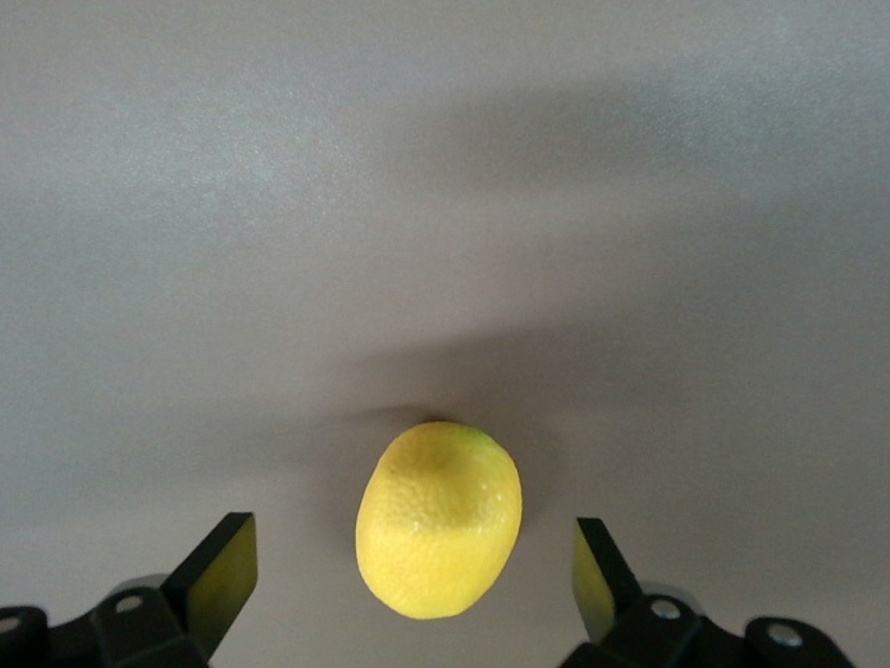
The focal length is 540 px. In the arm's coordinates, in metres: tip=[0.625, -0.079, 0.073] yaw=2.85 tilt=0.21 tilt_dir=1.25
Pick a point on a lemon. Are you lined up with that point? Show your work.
Lemon: at (440, 518)
Where the gripper would land: (419, 501)
Gap right in the image: about 0.007 m
Gap up in the image: about -0.005 m
Image right, in the arm's axes = (cos(yaw), sin(yaw)) = (cos(2.85), sin(2.85)) = (-0.958, 0.287)
Image up, in the arm's axes = (-sin(yaw), cos(yaw)) = (-0.287, -0.958)
Move = gap right * image right + gap up * image up = 0.007 * (-0.958, 0.287) + (-0.005) * (-0.287, -0.958) = (-0.005, 0.007) m
Target = tip + move = (0.625, -0.079) + (-0.005, 0.007) = (0.620, -0.072) m
Distance to move = sqrt((-0.005)^2 + 0.007^2) = 0.009 m
Lined up (within 0.02 m)? 0.009 < 0.02, so yes
